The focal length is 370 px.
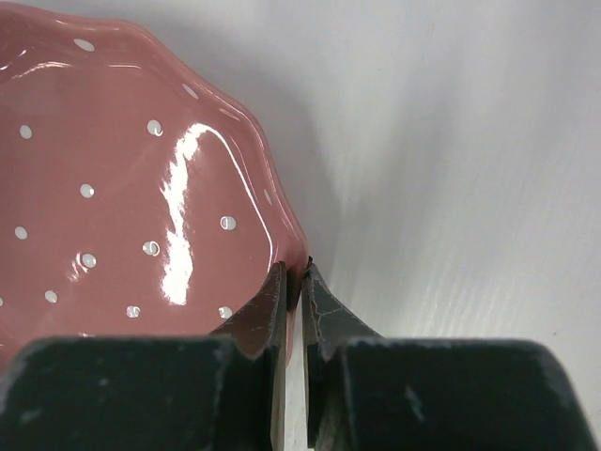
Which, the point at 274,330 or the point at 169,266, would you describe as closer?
the point at 274,330

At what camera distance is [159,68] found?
0.142 m

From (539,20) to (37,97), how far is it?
0.666 ft

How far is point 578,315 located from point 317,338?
5.77 inches

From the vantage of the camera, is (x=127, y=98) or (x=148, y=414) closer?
(x=148, y=414)

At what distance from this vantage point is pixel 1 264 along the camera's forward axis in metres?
0.173

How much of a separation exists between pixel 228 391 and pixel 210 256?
0.132 metres

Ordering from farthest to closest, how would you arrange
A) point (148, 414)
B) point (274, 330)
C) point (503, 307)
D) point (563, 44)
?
point (503, 307) > point (563, 44) > point (274, 330) > point (148, 414)

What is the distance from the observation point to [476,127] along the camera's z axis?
148 mm

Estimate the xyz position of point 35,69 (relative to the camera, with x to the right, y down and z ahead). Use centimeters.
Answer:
(-10.9, -6.4, 14.8)

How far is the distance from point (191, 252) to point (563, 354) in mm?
174

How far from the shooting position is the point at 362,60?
0.148 meters

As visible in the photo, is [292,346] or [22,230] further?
[22,230]

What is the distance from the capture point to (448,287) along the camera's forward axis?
164mm

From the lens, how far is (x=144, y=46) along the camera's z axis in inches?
5.38

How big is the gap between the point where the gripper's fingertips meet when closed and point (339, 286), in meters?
0.030

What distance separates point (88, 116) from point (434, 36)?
144 mm

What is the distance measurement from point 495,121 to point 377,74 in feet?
0.168

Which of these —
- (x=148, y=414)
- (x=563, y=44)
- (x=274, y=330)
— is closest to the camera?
(x=148, y=414)

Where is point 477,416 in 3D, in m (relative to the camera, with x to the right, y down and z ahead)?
(0.015, 0.016, 0.030)

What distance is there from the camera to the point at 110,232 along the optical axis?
0.164m

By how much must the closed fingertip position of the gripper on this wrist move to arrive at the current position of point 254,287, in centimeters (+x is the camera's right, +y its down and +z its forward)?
(-1.9, 1.0, 1.5)

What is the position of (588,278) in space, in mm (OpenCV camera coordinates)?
(124, 22, 156)

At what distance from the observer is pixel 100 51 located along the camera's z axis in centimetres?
14.2

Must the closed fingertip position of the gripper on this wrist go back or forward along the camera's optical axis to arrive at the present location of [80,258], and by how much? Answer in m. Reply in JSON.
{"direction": "forward", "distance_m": 0.020}

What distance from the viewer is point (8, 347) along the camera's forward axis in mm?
187

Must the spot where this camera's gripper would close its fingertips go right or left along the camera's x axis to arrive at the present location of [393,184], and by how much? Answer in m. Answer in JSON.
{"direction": "right", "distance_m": 0.042}
